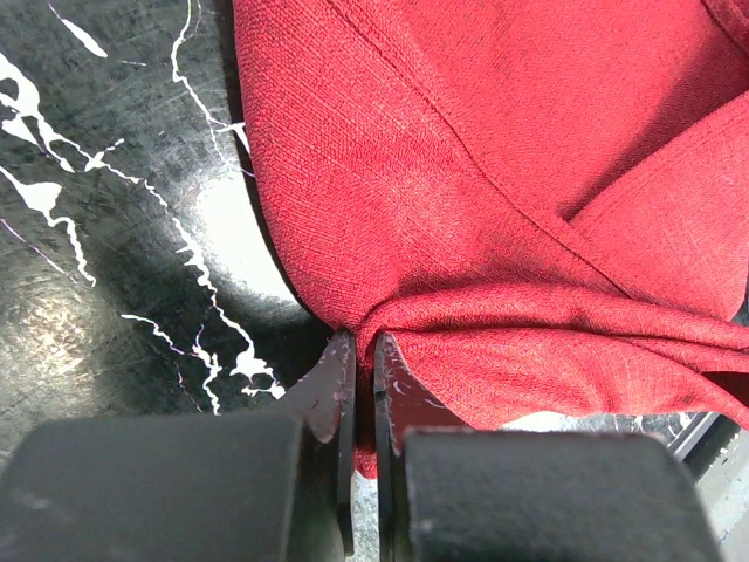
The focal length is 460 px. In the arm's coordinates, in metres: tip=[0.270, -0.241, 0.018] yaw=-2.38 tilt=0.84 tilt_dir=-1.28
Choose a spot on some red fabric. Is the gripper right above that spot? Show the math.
Red fabric: pixel (503, 184)
Where the gripper would land: (370, 344)
Offset right in the picture ≈ 0.055 m
Offset up in the picture ≈ 0.054 m
Picture right, in the arm's axes = (cos(yaw), sin(yaw)) = (cos(-2.38), sin(-2.38)) = (-0.724, -0.690)
Picture up, in the arm's axes = (-sin(yaw), cos(yaw)) = (0.690, -0.724)
Move = offset right * picture right + offset up * picture up = 0.055 * (-0.724, -0.690) + 0.054 * (0.690, -0.724) = (-0.003, -0.077) m
New position = tip + move = (0.270, -0.241) + (-0.003, -0.077) = (0.267, -0.318) m
Length of the move = sqrt((-0.003)^2 + (-0.077)^2) = 0.077 m
Lined up (within 0.02 m)? 0.077 >= 0.02, so no
